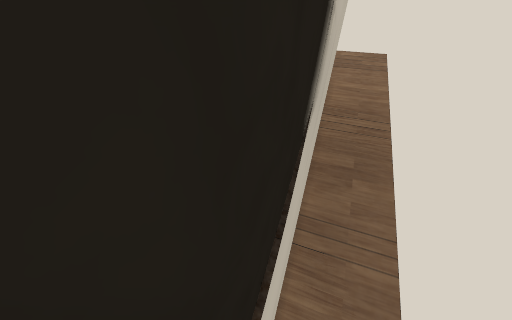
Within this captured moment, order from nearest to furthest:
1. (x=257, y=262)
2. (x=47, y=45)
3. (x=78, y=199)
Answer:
(x=47, y=45) < (x=78, y=199) < (x=257, y=262)

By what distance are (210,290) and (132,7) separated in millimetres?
511

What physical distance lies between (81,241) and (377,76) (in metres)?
3.665

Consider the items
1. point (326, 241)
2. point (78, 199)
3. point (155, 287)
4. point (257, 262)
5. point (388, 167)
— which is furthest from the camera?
point (388, 167)

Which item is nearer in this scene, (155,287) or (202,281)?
(155,287)

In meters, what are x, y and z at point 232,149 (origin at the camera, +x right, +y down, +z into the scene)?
(-0.046, -0.021, 0.394)

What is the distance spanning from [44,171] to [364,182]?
2.200 meters

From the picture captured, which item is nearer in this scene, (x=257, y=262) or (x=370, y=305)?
(x=257, y=262)

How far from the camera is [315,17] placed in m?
1.114

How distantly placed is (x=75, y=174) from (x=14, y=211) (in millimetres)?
34

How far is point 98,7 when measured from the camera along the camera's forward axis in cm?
12.9

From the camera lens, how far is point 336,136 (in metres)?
2.341

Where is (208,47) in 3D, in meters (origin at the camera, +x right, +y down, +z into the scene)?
(-0.059, -0.140, 0.249)

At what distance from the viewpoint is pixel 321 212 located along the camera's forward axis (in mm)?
1815

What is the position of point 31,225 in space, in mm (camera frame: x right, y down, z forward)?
(-136, 40, 121)

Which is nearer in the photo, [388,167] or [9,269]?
[9,269]

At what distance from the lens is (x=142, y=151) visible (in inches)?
7.39

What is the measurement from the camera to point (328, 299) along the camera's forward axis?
1.433 m

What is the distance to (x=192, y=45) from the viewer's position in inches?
8.68

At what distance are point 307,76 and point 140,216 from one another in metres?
1.424

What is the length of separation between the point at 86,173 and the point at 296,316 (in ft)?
5.573

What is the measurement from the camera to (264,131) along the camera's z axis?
600 millimetres

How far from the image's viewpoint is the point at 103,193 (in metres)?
0.160
